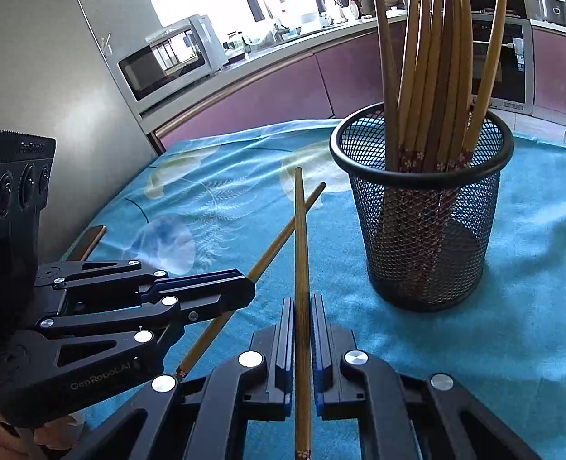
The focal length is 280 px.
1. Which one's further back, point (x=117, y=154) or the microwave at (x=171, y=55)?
the microwave at (x=171, y=55)
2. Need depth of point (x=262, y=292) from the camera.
20.5 cm
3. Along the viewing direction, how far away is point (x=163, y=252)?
29.2 cm
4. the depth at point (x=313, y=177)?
29.0 cm
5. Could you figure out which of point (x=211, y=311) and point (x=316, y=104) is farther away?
point (x=316, y=104)
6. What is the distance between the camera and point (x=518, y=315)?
11.4 cm
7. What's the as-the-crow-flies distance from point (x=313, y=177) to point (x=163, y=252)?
18.4 cm
